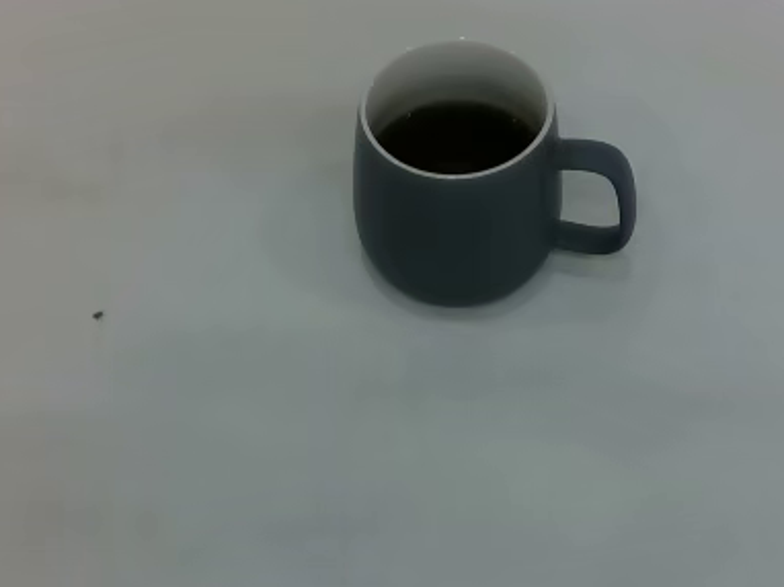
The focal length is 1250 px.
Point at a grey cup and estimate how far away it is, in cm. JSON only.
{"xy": [454, 241], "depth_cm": 52.1}
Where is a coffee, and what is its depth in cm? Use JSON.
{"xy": [450, 138], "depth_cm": 54.9}
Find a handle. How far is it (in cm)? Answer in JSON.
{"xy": [577, 154], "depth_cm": 52.4}
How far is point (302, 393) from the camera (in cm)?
54.2
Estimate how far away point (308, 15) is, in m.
0.653
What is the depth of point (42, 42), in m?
0.642
